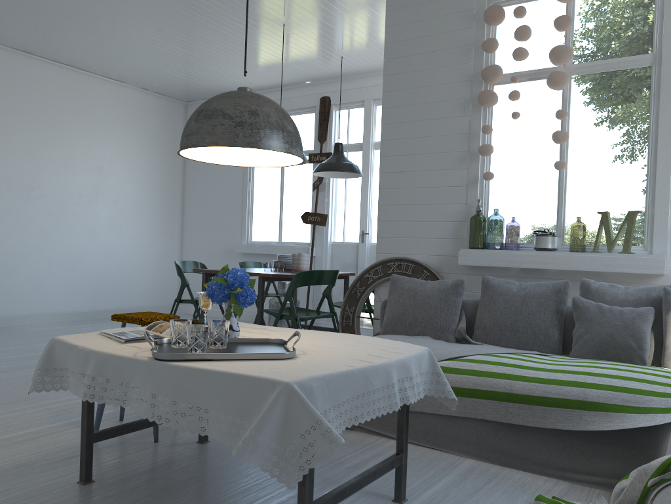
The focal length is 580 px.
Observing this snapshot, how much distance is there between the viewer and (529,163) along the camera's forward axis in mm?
4681

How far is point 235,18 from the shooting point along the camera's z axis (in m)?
6.37

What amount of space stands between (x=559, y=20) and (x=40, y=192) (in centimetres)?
691

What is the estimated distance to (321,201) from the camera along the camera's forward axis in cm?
855

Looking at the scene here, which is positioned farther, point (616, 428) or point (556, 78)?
point (556, 78)

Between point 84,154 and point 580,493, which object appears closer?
point 580,493

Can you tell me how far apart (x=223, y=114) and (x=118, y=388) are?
1.23 m

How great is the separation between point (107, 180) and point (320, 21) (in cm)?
442

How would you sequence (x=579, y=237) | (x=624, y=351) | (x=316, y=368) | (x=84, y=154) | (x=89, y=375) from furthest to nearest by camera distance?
(x=579, y=237) > (x=84, y=154) > (x=624, y=351) > (x=89, y=375) > (x=316, y=368)

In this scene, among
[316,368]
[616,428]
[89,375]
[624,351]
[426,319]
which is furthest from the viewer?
[426,319]

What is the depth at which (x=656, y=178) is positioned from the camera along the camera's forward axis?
4.12 m

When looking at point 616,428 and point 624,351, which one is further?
point 624,351

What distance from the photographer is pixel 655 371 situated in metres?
3.28

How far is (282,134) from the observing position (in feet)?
8.46

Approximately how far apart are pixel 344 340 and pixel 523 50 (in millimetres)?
2966

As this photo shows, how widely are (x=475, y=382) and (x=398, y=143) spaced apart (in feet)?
8.50

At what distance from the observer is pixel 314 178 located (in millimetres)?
8631

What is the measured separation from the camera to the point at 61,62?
819cm

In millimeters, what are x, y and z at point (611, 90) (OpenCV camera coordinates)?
(2069, -1289, 4352)

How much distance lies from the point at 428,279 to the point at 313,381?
3059mm

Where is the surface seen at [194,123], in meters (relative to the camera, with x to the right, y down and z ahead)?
(-0.62, -0.62, 2.57)

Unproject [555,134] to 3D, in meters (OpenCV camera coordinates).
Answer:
(1.65, -0.96, 4.35)

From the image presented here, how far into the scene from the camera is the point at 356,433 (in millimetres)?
3733
